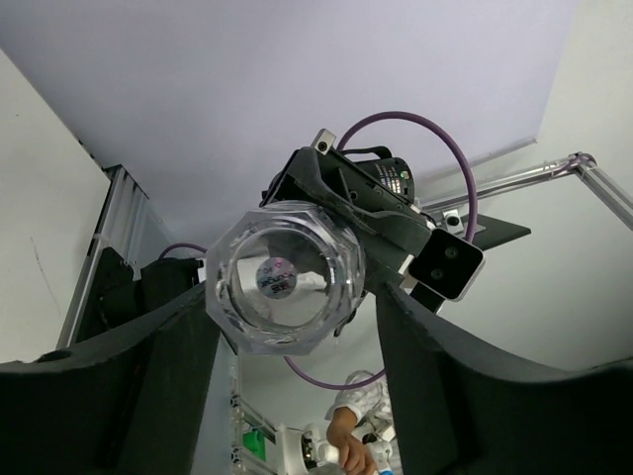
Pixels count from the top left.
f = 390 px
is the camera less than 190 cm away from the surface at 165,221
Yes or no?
yes

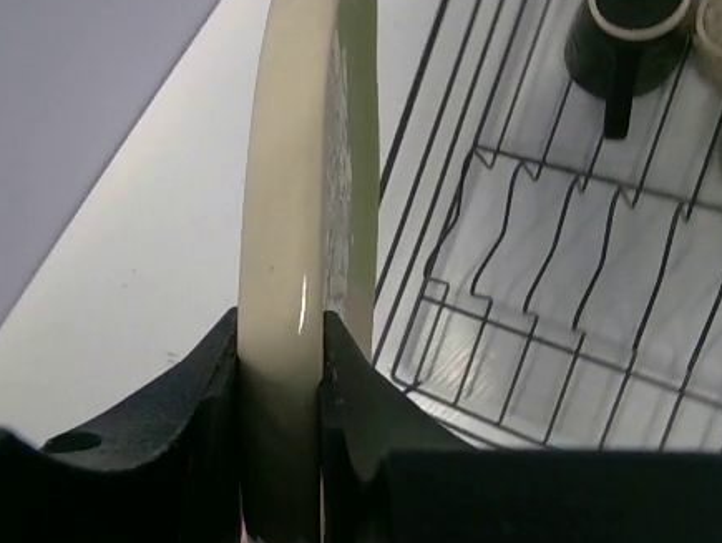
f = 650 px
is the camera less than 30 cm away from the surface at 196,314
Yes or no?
no

